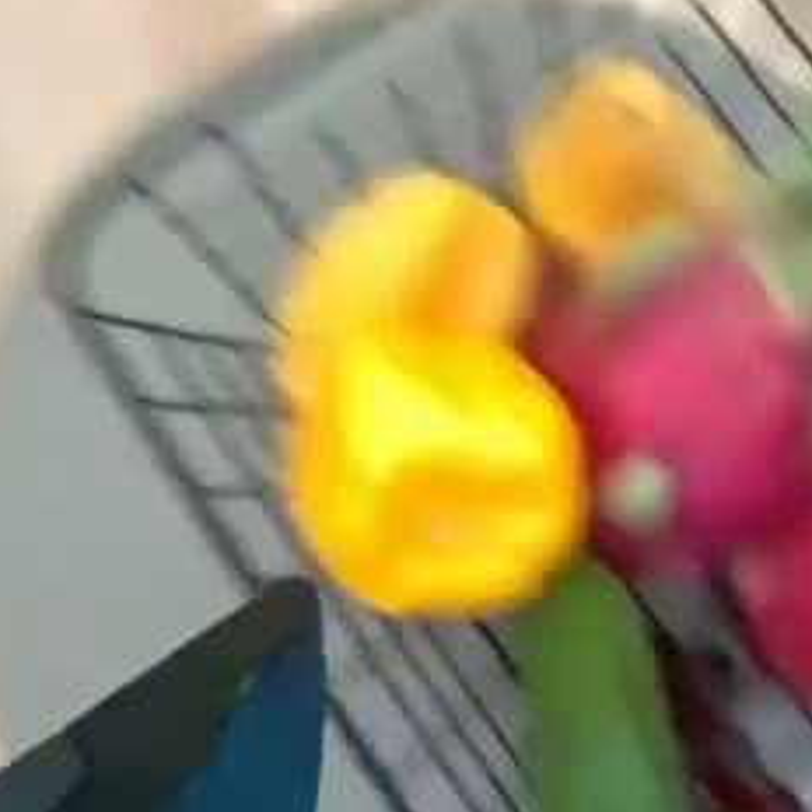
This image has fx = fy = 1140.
Q: I'm wondering whether the yellow pepper at pixel <435, 481> is less wide than 5 centimetres. (Y/N)
A: N
